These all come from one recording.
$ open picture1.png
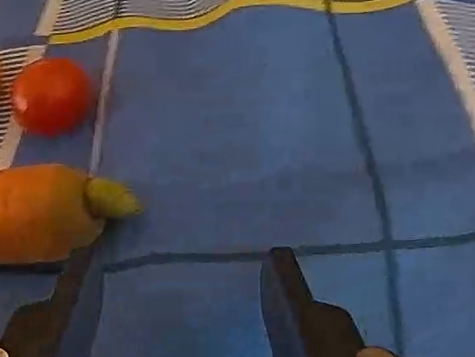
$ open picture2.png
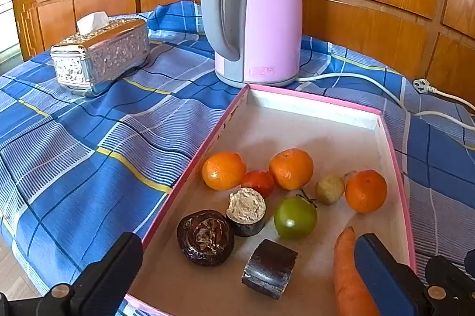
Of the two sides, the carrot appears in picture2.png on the right.
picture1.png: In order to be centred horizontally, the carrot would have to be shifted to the right.
